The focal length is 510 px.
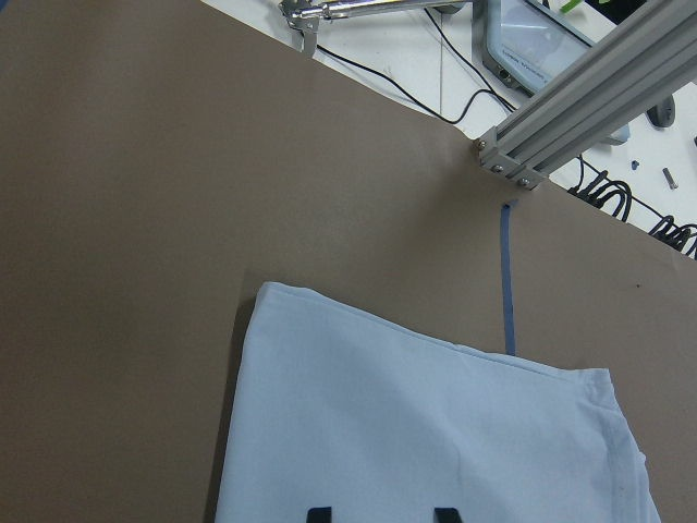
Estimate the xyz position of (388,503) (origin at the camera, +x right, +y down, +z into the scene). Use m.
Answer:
(0.023, 0.140, 0.295)

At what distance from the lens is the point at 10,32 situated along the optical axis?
0.961ft

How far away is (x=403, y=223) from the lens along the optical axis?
0.39 metres

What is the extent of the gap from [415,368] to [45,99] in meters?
0.28

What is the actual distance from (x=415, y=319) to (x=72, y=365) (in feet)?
0.71

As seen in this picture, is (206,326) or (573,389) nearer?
(206,326)

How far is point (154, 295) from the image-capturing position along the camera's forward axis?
0.906 feet

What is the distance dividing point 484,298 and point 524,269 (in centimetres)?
6.3

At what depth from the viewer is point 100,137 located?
29.6 cm

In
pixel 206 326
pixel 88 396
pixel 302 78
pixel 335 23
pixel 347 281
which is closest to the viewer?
pixel 88 396

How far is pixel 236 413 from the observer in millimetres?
272

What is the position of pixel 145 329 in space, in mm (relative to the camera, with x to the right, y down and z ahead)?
(-107, 34, 267)

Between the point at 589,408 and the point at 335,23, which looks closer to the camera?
the point at 589,408

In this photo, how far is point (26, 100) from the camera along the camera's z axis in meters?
0.28

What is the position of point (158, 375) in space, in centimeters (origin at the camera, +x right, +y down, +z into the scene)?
(-9.8, 5.7, 26.2)

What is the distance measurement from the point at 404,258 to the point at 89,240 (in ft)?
0.69

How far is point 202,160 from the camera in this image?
324mm

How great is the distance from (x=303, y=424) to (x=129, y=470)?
0.09 m

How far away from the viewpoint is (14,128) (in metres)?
0.27

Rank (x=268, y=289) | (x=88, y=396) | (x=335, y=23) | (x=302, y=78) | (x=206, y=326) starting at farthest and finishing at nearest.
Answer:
(x=335, y=23) > (x=302, y=78) > (x=268, y=289) > (x=206, y=326) > (x=88, y=396)

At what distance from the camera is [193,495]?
24.8cm

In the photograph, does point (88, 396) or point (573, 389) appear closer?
point (88, 396)

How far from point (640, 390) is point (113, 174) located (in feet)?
1.52
